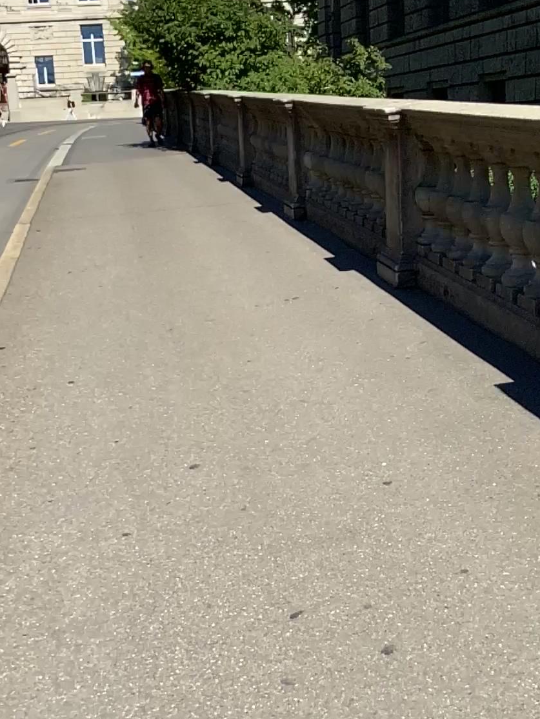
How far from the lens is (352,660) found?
2.46 metres

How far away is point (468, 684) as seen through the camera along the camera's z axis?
7.64 ft

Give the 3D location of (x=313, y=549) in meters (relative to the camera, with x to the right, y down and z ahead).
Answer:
(0.13, 0.56, 3.03)

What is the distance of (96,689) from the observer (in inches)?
95.1

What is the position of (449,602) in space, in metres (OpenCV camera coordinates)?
(0.46, 0.62, 2.66)

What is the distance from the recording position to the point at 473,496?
326 cm

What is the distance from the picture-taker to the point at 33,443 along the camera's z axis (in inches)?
159

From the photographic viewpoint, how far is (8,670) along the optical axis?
98.8 inches

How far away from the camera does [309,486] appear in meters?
3.49

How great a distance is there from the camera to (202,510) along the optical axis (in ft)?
11.0

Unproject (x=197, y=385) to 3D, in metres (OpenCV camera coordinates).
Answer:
(-0.32, 0.12, 4.61)

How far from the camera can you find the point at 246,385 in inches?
180
